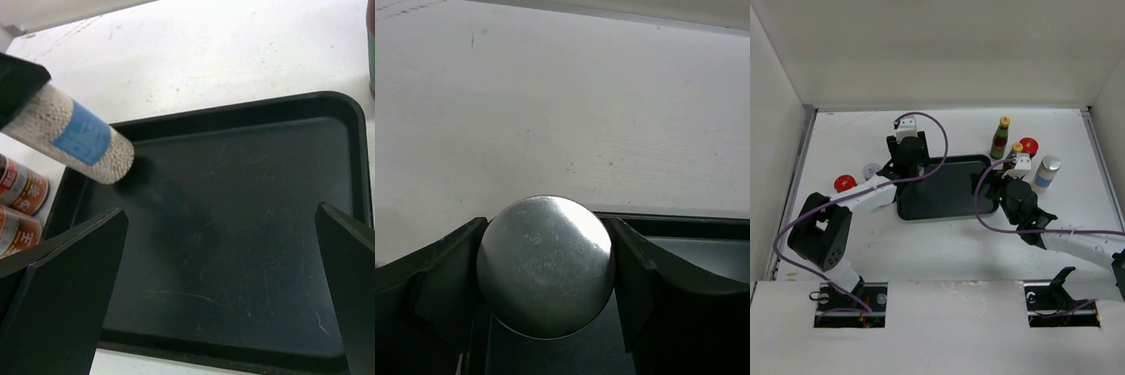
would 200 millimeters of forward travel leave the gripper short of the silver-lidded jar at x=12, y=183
no

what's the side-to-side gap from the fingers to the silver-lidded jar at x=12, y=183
left 249 millimeters

